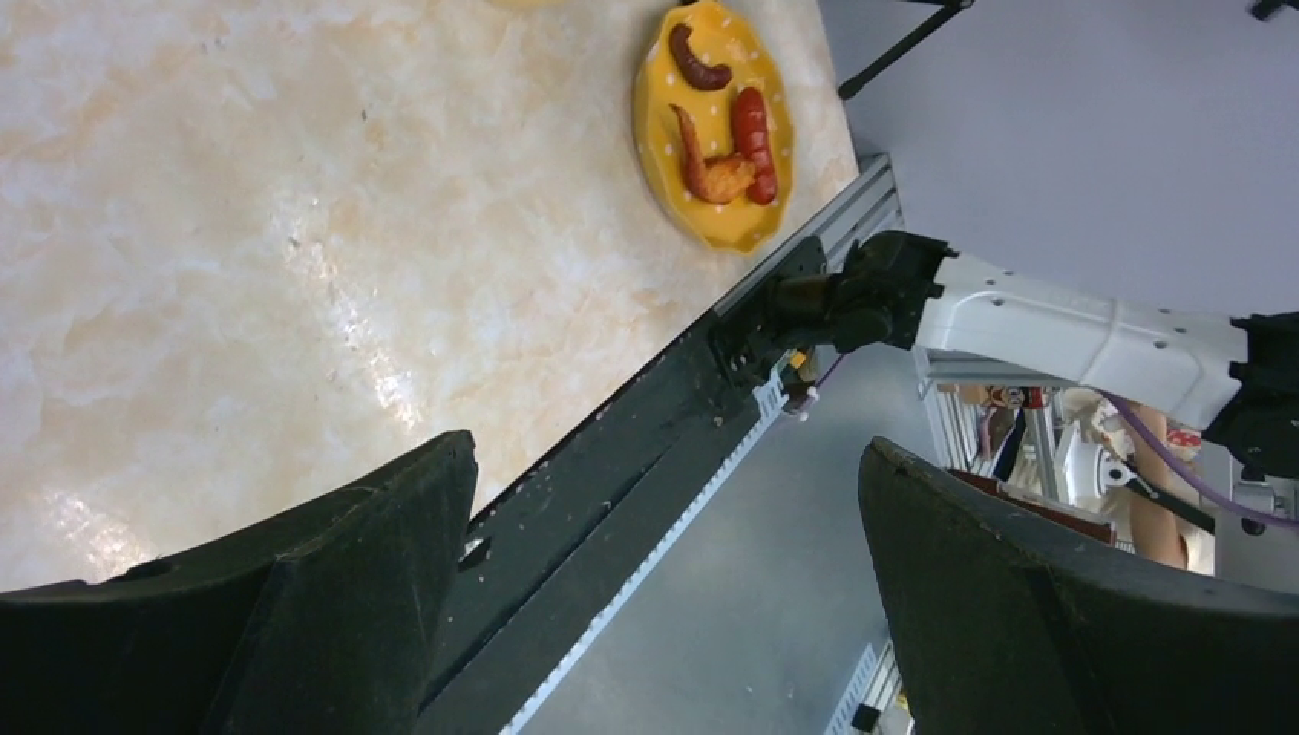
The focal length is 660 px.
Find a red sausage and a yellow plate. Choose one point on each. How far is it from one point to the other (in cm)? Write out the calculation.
Red sausage: at (751, 133), depth ≈ 53.5 cm
Yellow plate: at (737, 225), depth ≈ 55.4 cm
Offset in the image plane ≈ 7.1 cm
Depth offset = 55.4 - 53.5 = 1.9 cm
Total distance = sqrt(offset in the image plane^2 + depth offset^2) = sqrt(7.1^2 + 1.9^2) = 7.3 cm
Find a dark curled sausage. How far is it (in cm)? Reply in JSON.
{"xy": [705, 77], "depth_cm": 50.1}
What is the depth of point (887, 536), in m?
0.129
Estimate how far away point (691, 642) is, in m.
0.527
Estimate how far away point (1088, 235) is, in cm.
70.8
